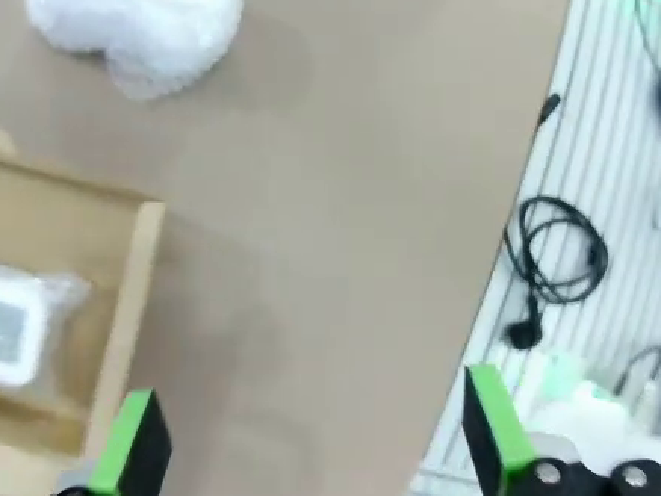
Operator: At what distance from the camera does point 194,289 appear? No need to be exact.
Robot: 41 cm.
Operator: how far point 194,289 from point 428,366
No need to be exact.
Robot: 21 cm.
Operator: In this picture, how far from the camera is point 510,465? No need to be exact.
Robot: 10 cm.
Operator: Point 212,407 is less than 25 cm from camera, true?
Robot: No.
